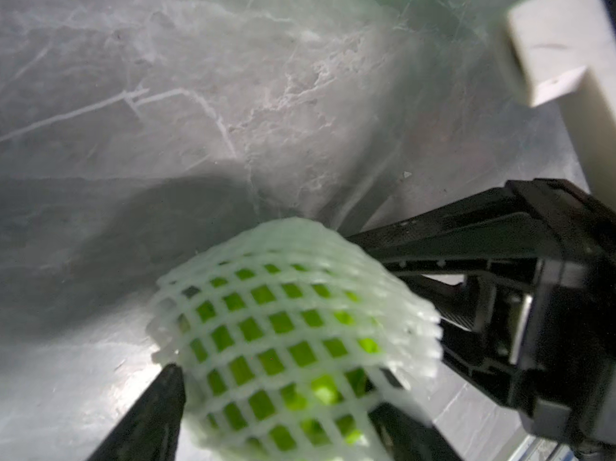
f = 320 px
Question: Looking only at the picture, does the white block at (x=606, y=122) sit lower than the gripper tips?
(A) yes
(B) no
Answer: (B) no

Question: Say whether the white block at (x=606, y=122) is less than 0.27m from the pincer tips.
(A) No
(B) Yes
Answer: (B) Yes

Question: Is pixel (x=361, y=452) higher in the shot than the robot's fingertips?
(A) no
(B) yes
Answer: (A) no

